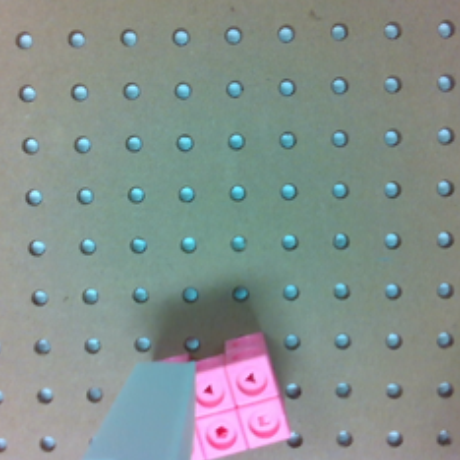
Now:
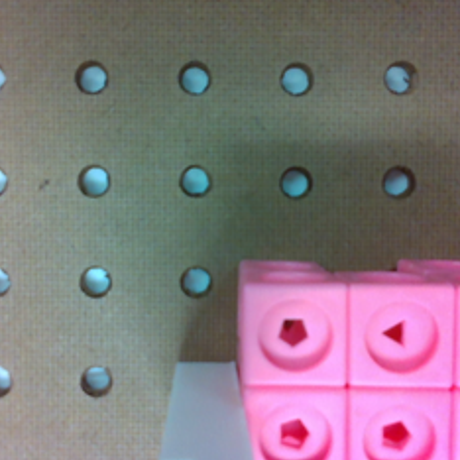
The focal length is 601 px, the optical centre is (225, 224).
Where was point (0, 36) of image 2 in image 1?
[42, 227]
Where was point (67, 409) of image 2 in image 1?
[80, 409]
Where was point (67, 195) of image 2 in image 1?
[77, 304]
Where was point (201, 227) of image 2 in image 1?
[144, 317]
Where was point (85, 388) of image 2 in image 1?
[89, 398]
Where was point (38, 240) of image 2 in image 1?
[63, 326]
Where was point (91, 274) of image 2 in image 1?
[90, 341]
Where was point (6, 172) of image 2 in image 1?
[46, 293]
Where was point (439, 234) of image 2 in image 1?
[261, 318]
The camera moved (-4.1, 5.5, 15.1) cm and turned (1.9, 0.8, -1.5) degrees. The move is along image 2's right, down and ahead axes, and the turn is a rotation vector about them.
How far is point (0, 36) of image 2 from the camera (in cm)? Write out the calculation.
Match in image 1: (42, 227)
Lens distortion: small
Corrected for the turn = (42, 227) rotated by (-1.9, -0.8, 1.5) degrees = (32, 242)
Parallax in y = 242 - 36 = 206 px
Pixels from centre = 242 - 224 = 18 px
Depth = (focal length * move down - pixels from centre * move ahead) / parallax = (601 * 5.5 - 18 * 15.1) / 206 = (3305.5 - 271.8) / 206 = 3033.7 / 206 = 14.7 cm
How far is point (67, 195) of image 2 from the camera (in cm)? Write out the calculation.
Match in image 1: (77, 304)
Lens distortion: small
Corrected for the turn = (77, 304) rotated by (-1.9, -0.8, 1.5) degrees = (65, 321)
Parallax in y = 321 - 195 = 126 px
Pixels from centre = 321 - 224 = 97 px
Depth = (focal length * move down - pixels from centre * move ahead) / parallax = (601 * 5.5 - 97 * 15.1) / 126 = (3305.5 - 1464.7) / 126 = 1840.8 / 126 = 14.6 cm
